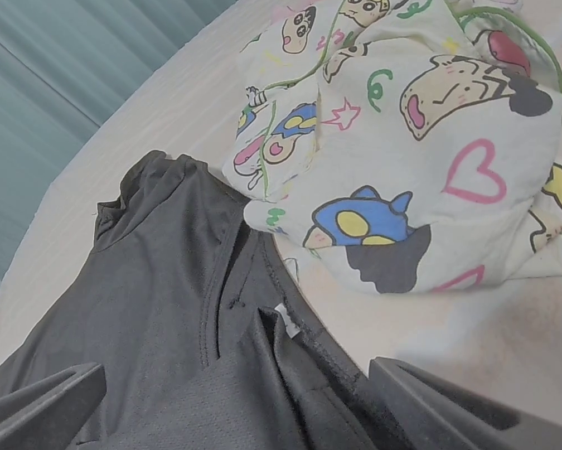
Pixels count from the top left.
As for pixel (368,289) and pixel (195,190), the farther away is pixel (195,190).
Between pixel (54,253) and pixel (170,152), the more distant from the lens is pixel (54,253).
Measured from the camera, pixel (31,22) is 0.868m away.
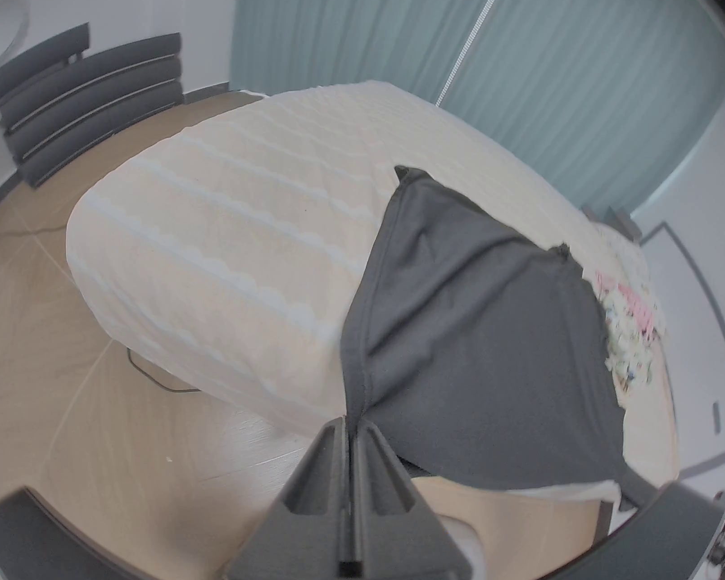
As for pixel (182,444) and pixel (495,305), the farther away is pixel (182,444).
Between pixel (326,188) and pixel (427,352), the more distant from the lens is pixel (326,188).
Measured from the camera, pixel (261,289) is 0.186m away.
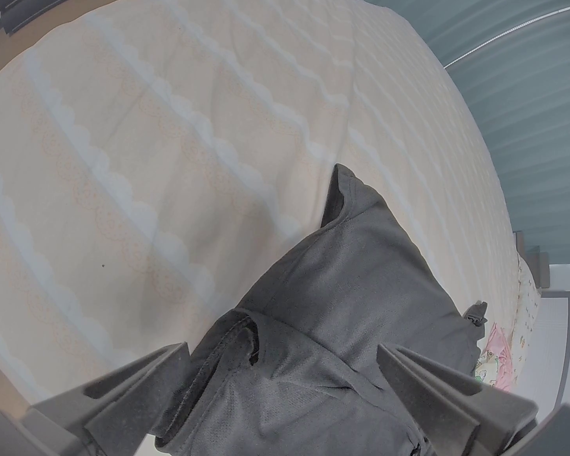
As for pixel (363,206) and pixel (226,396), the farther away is pixel (363,206).
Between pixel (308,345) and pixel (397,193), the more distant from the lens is pixel (397,193).
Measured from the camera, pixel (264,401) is 0.119m away.
